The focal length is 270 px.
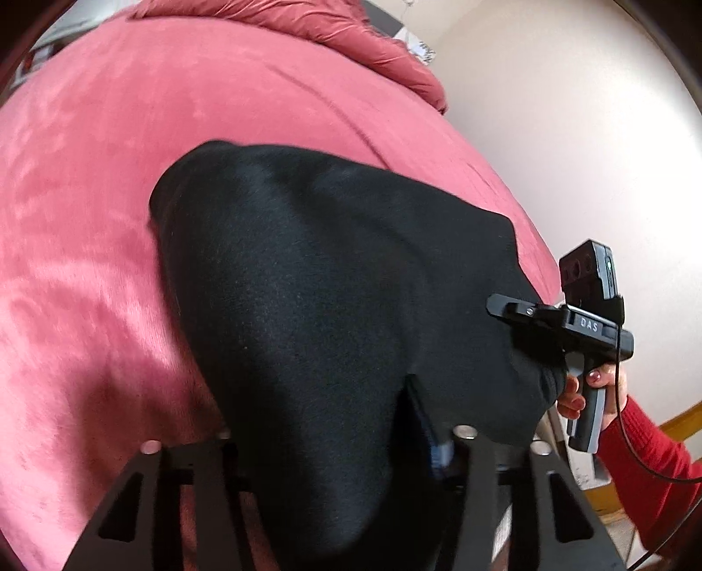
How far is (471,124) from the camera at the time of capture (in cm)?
156.5

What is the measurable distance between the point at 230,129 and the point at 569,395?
1.497ft

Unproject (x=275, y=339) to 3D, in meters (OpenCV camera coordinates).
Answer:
(-0.024, 0.011, 0.091)

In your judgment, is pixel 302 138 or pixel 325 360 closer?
pixel 325 360

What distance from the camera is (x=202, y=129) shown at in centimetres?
22.1

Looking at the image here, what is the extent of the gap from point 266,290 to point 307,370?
0.032 meters

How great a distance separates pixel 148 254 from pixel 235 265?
0.334 feet

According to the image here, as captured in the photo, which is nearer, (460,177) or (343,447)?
(343,447)

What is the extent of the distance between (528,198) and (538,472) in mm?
2014

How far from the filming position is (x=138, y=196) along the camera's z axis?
0.510 feet

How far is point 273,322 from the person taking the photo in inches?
3.65

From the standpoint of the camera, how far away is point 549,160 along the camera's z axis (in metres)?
1.248

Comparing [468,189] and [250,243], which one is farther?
[468,189]

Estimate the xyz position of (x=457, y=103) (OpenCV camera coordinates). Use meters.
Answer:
(0.890, -1.621, 1.577)

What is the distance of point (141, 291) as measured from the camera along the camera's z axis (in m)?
0.132

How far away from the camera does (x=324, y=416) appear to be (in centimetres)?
8.6

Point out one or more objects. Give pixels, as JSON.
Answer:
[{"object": "black pants", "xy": [333, 316]}]

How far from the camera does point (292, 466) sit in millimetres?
75
